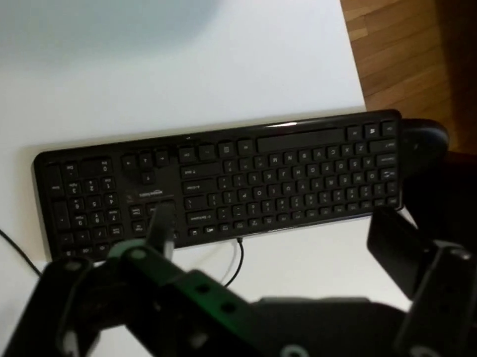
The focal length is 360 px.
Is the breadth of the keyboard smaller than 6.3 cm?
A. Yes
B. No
B
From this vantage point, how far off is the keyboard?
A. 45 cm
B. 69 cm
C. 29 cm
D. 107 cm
A
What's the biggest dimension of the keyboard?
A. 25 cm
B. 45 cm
B
